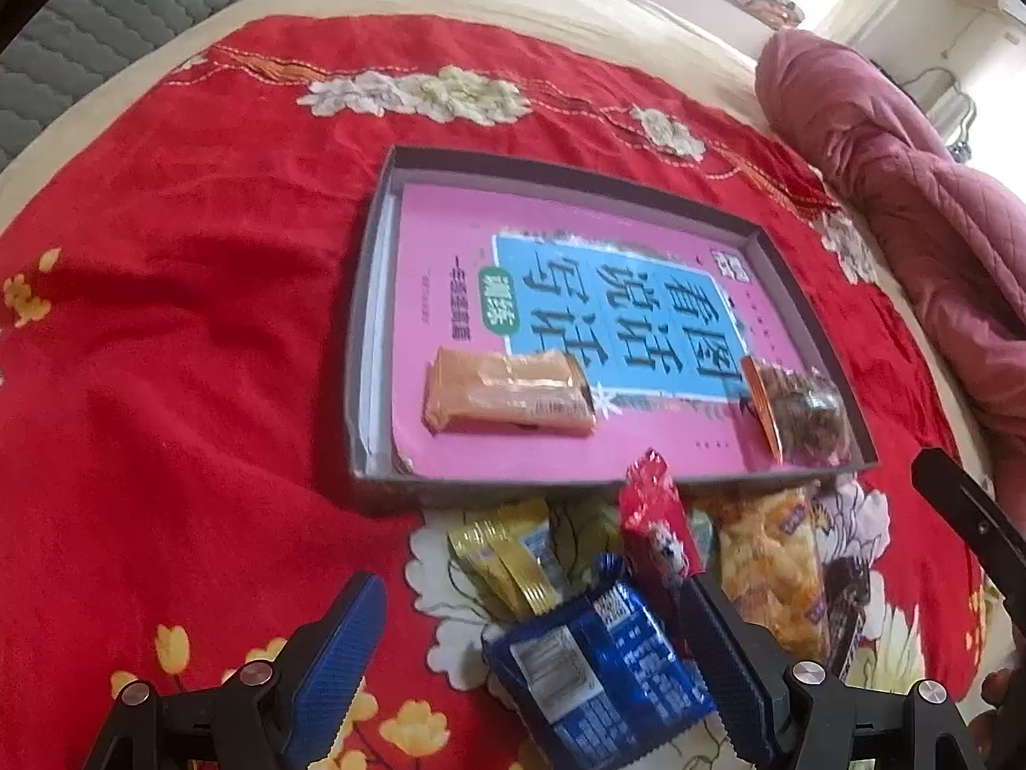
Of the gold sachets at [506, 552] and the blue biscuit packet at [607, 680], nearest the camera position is the blue biscuit packet.
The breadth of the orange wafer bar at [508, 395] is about 2.9 centimeters.
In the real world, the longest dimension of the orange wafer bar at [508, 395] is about 7.1 centimeters.
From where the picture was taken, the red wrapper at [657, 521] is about 14.4 centimeters away.
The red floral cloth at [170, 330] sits 17.7 centimeters from the camera.
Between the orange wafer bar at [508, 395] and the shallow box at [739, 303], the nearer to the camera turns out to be the orange wafer bar.
